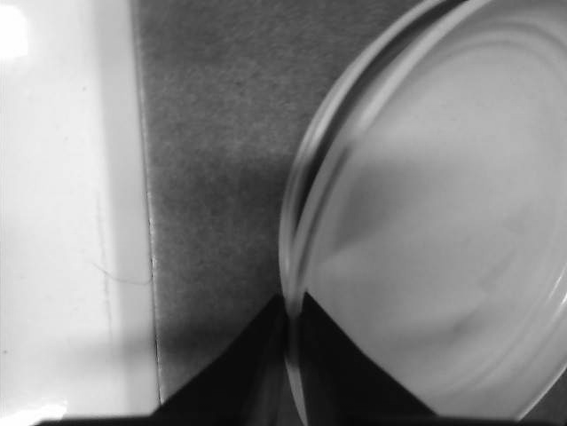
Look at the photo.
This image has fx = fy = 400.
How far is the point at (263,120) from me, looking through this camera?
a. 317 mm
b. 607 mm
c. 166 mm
c. 166 mm
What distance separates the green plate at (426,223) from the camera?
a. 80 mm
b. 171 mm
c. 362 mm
b. 171 mm
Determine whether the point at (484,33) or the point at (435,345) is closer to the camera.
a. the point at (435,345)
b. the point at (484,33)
b. the point at (484,33)
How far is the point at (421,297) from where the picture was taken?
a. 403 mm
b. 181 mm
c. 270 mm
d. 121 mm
b. 181 mm
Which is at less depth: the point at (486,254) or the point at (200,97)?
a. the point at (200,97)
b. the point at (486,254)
a. the point at (200,97)
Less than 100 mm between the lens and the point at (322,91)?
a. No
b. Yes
a. No
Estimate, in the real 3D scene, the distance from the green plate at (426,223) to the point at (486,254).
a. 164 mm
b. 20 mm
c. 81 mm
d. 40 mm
d. 40 mm
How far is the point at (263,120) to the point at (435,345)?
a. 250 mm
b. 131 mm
b. 131 mm
